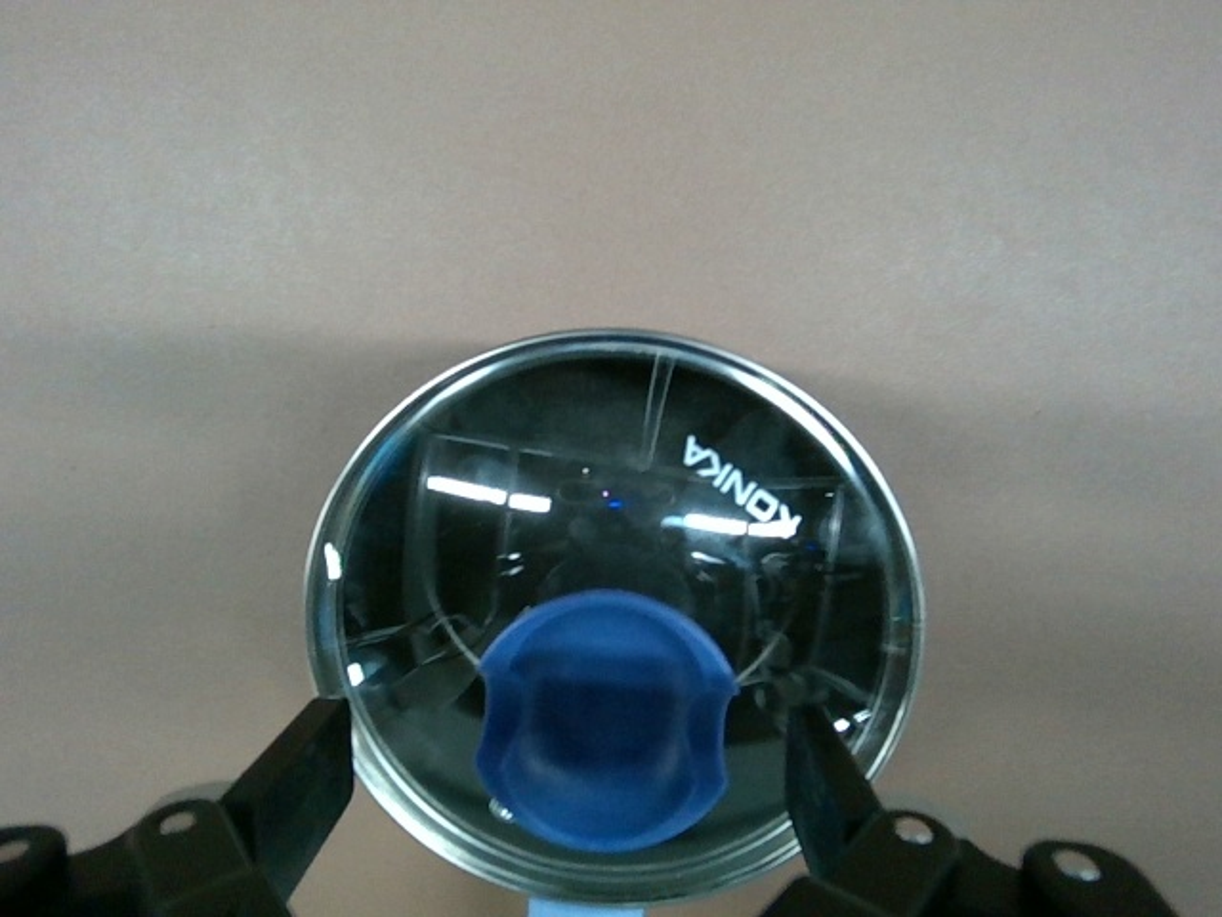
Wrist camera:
Could you tell me the width of the blue knob in inches? No need to be exact. Don't use digits.
Two inches.

please estimate depth for the blue knob
I need it in inches. No need to be exact. Don't use digits.
Six inches.

